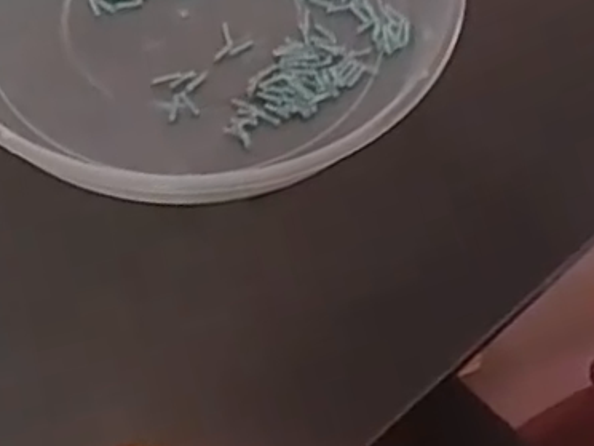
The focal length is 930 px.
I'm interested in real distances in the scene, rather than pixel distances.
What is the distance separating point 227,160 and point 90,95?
2.77 inches

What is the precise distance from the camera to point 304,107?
15.68 inches

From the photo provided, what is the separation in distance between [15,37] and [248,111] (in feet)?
0.370

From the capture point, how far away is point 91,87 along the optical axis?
1.313ft

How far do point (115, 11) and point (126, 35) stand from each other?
0.051 feet

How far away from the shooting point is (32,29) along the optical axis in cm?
41.2

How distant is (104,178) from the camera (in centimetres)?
35.4

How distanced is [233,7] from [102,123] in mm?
88

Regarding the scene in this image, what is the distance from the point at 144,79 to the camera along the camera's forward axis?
1.329 ft

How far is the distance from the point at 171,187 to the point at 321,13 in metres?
0.124

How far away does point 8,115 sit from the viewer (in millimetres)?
383

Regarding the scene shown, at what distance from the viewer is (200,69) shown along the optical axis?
408mm

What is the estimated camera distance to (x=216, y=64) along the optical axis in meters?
0.410

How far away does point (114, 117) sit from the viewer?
1.285ft

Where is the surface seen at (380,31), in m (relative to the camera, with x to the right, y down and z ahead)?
(0.038, -0.087, 0.427)

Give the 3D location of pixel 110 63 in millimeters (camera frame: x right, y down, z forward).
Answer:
(-83, -71, 409)

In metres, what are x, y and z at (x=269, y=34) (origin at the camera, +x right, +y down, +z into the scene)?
(-0.013, -0.085, 0.421)

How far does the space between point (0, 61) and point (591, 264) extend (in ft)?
3.286
